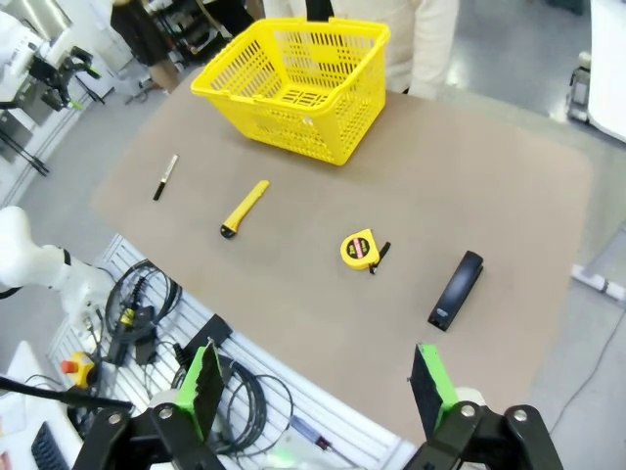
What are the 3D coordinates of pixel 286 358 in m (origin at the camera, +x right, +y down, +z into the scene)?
(-0.036, 0.189, 0.580)

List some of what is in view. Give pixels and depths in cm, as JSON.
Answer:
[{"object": "tape measure", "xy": [361, 250], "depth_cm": 56.6}, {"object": "stapler", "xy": [457, 290], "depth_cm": 45.7}, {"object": "basket", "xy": [294, 82], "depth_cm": 80.7}]

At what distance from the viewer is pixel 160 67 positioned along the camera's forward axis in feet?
6.745

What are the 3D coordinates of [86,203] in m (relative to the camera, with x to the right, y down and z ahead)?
(-1.744, -0.341, 2.433)

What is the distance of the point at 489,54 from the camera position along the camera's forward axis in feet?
5.843

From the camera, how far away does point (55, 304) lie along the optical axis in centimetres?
206.8

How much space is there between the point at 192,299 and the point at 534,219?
685mm

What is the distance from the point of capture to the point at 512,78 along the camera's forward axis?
5.397 ft

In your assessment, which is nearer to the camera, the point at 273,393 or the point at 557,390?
the point at 273,393

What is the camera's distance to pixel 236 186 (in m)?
0.819

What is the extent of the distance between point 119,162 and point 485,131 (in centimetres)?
109.1

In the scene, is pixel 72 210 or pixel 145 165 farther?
pixel 72 210

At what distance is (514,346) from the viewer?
1.413 feet

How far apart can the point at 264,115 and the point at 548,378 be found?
1.330 meters

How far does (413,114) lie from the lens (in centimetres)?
67.7

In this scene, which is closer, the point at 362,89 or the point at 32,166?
the point at 362,89

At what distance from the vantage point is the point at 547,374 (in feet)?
3.578

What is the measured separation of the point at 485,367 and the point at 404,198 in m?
0.317
